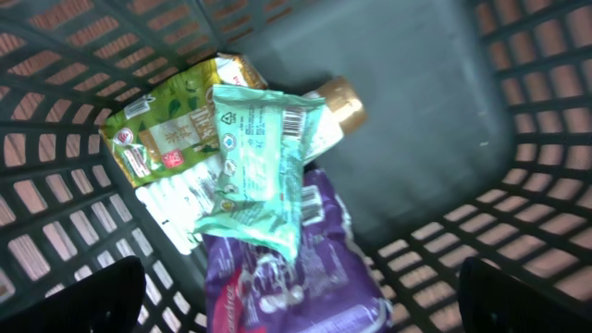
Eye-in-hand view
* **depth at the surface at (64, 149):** 226 mm
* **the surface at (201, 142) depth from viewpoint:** 246 mm
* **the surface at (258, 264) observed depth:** 217 mm
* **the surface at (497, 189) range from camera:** 287 mm
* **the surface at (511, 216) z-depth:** 248 mm
